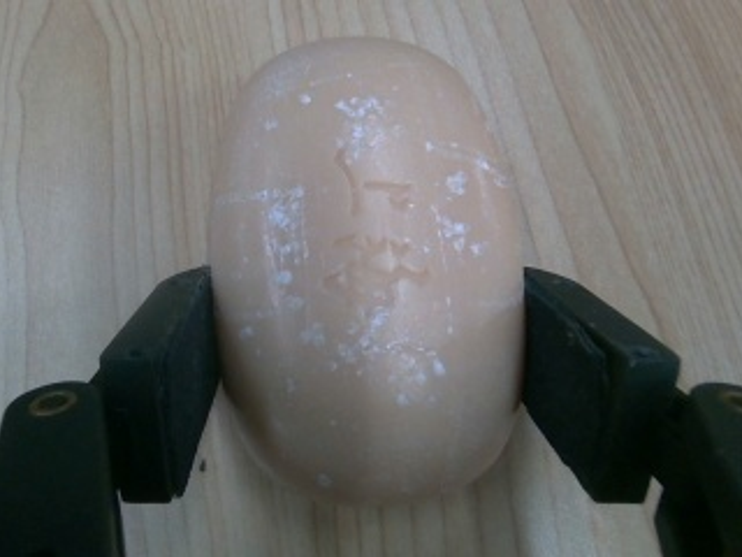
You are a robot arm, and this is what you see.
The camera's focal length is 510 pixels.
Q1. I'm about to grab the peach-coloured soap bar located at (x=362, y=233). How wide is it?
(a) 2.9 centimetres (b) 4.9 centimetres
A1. b

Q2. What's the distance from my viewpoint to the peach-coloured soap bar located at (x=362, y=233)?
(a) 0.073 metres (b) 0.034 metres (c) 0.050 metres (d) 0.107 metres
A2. a

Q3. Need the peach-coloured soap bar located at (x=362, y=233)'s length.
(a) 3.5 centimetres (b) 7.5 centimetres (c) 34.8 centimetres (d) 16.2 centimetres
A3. b

